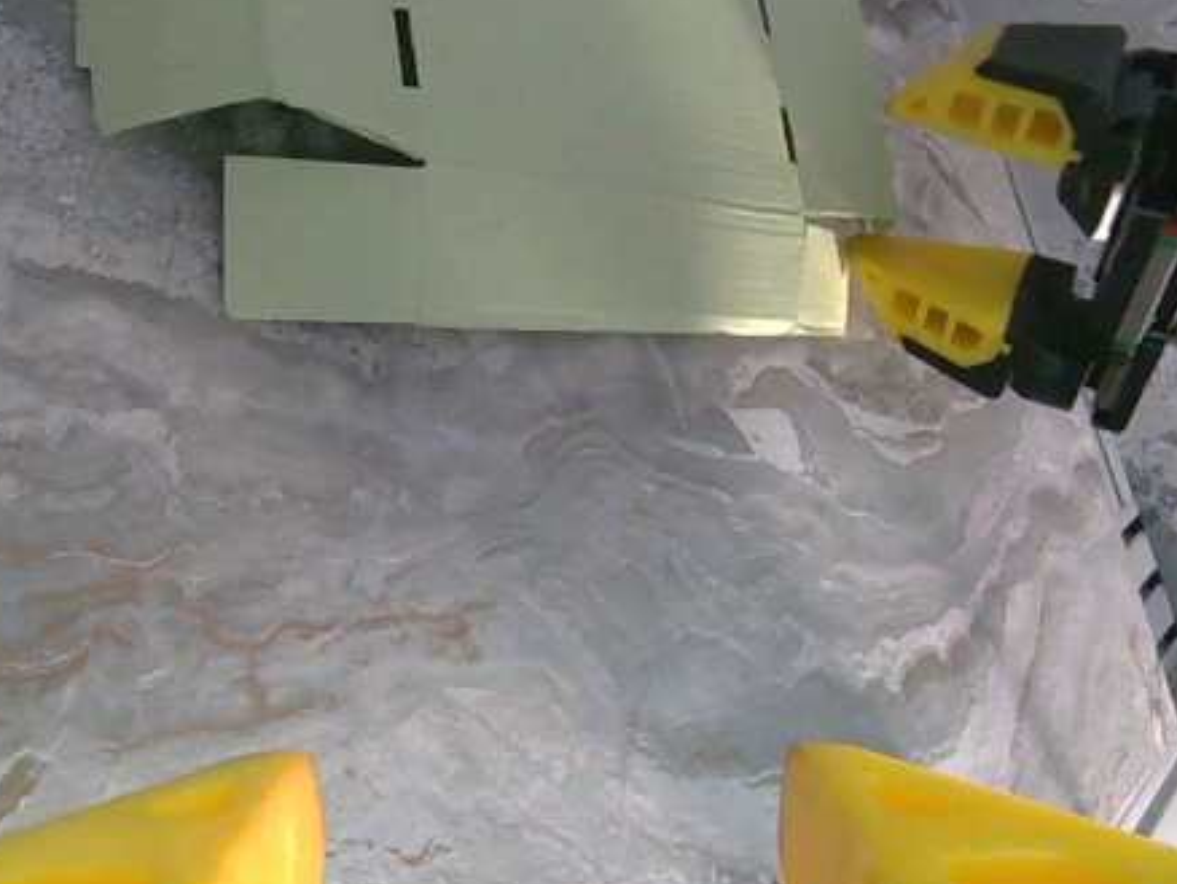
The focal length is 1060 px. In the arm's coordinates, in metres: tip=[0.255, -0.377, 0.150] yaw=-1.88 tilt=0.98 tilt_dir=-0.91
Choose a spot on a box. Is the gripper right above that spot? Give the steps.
Box: at (468, 63)
Going straight down, the gripper lands at: (77, 775)
Gap right in the image ≈ 0.063 m
Gap up in the image ≈ 0.165 m
Image right, in the arm's axes = (cos(yaw), sin(yaw)) = (cos(-1.88), sin(-1.88)) = (-0.304, -0.953)
Image up, in the arm's axes = (-sin(yaw), cos(yaw)) = (0.953, -0.304)
Move = gap right * image right + gap up * image up = 0.063 * (-0.304, -0.953) + 0.165 * (0.953, -0.304) = (0.138, -0.110) m
New position = tip + move = (0.255, -0.377) + (0.138, -0.110) = (0.393, -0.487) m
Distance to move = sqrt(0.138^2 + (-0.110)^2) = 0.176 m
Lined up (within 0.02 m)? 0.176 >= 0.02, so no
